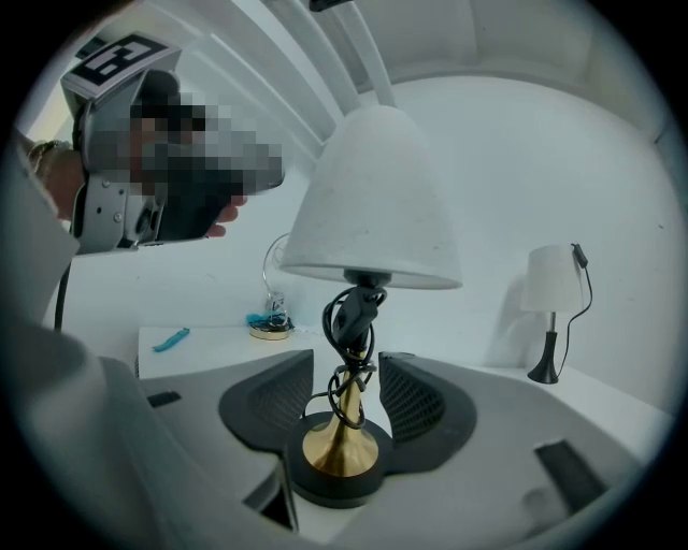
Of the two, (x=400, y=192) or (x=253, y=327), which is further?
(x=253, y=327)

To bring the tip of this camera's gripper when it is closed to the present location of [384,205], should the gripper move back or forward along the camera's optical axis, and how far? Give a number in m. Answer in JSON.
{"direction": "back", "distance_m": 0.024}

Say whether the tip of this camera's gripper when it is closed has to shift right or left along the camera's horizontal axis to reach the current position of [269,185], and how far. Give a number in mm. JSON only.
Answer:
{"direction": "left", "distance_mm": 60}

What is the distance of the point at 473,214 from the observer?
1.641 ft

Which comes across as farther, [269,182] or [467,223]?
[467,223]

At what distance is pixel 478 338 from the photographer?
0.430 m

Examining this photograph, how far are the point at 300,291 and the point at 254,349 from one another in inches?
16.52

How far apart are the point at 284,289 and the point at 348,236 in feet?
2.551

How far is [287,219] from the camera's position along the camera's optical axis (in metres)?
0.789

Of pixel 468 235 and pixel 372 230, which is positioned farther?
pixel 468 235

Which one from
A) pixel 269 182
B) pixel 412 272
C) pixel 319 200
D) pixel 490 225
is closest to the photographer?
pixel 412 272

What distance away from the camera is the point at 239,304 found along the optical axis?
584mm

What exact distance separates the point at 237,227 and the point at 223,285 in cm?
23.1

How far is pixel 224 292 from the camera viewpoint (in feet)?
1.729

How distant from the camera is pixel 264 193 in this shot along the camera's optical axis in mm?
653

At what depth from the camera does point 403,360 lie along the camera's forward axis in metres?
0.089

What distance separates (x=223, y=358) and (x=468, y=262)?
2.572 feet

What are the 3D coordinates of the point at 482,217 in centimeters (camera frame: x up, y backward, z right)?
(21.1, -48.4, 51.3)

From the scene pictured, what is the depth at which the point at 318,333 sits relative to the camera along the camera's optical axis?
712 millimetres

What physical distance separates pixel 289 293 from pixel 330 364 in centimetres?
49.6

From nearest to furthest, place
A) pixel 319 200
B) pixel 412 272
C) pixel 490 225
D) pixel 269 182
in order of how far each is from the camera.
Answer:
pixel 412 272
pixel 319 200
pixel 269 182
pixel 490 225

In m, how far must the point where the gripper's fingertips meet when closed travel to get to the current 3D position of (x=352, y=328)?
0.027

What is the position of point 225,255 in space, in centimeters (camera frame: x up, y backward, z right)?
(7.0, -52.6, -44.9)

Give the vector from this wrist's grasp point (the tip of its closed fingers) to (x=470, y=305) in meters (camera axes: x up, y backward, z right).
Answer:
(-0.055, -0.357, 0.429)

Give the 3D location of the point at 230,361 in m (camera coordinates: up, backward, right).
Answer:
(-0.207, -0.309, -0.270)

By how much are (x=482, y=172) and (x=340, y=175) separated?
0.795 meters

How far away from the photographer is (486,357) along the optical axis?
405 mm
